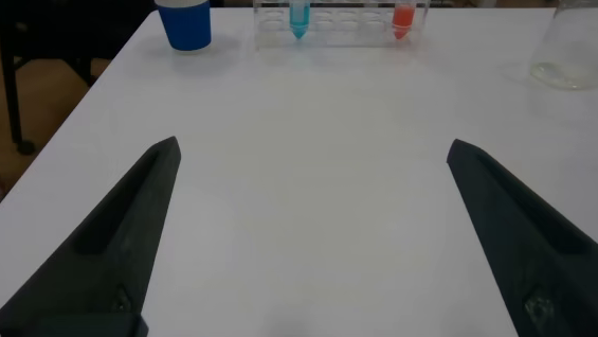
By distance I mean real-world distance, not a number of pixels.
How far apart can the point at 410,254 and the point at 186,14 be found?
388 millimetres

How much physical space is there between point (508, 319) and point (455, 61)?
35.7 centimetres

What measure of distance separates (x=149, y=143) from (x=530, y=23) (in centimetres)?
62.5

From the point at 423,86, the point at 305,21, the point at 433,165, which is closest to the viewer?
the point at 433,165

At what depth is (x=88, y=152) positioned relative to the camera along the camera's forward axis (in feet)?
1.075

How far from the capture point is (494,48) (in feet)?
1.666

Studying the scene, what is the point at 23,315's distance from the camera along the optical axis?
70 millimetres

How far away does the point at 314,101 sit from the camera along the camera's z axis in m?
0.398

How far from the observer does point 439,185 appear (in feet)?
1.009

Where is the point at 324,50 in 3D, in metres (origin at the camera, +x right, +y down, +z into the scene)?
(0.036, -0.170, 0.490)

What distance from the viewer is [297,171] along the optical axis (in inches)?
12.46

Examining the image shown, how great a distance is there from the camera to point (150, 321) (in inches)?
8.53

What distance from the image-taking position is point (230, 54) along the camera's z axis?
1.564ft

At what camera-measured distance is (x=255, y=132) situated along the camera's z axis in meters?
0.355

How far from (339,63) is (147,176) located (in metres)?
0.396

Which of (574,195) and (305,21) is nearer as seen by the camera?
(574,195)

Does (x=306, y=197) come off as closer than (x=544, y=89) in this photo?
Yes

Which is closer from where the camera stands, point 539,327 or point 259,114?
point 539,327

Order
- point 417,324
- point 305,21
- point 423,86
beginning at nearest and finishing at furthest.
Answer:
point 417,324 → point 423,86 → point 305,21

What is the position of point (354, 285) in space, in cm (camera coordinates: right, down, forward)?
(3.8, 8.1, 23.9)

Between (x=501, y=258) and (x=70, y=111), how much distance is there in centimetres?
190.2

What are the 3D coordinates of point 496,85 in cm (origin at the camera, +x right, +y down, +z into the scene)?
(24.8, -10.5, 43.4)
